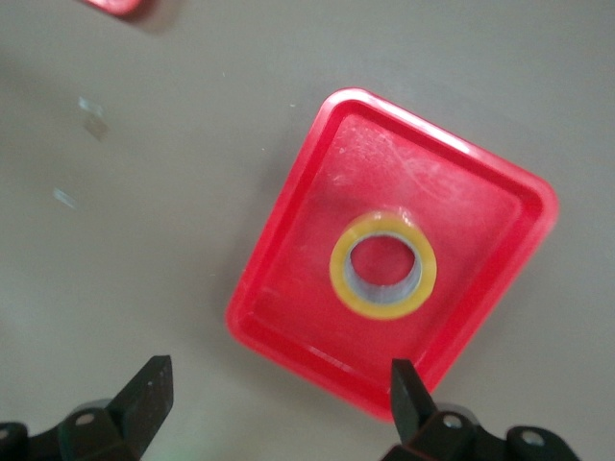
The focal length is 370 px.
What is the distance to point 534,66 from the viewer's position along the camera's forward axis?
36.6cm

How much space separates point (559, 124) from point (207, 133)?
383 mm

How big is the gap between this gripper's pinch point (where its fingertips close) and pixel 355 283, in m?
0.267

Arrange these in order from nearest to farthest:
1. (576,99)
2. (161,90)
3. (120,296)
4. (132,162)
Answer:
(576,99)
(161,90)
(132,162)
(120,296)

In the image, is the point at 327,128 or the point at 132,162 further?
the point at 132,162

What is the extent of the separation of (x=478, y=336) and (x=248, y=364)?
299mm

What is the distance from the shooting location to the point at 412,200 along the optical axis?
1.370ft

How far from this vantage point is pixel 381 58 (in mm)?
389

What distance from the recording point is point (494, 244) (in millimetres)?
411

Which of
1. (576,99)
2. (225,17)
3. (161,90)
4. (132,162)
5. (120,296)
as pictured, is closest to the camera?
(576,99)

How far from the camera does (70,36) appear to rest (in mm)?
446

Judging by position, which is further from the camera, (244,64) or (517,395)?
(517,395)

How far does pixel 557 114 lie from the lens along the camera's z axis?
1.219 feet

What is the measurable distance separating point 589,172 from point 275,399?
467mm

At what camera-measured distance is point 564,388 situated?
43.7cm

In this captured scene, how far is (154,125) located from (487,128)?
0.383 metres

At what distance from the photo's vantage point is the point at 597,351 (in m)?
0.420

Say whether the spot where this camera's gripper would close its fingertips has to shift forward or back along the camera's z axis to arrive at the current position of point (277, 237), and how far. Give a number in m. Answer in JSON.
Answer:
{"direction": "forward", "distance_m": 0.274}

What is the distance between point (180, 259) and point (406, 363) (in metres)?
0.410

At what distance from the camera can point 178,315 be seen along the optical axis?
0.512m

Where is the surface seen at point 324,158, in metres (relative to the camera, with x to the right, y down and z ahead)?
(0.016, -0.083, 0.424)

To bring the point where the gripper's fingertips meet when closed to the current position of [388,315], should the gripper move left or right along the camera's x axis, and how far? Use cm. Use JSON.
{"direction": "right", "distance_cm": 9.6}

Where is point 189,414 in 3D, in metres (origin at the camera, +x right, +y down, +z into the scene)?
(-0.179, 0.272, 0.549)

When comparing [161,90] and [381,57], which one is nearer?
[381,57]

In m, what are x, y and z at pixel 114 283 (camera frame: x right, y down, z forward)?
(-0.274, 0.073, 0.519)

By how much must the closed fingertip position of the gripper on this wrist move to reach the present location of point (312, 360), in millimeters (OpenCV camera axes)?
(14, 103, 307)

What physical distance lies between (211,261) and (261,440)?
0.276 m
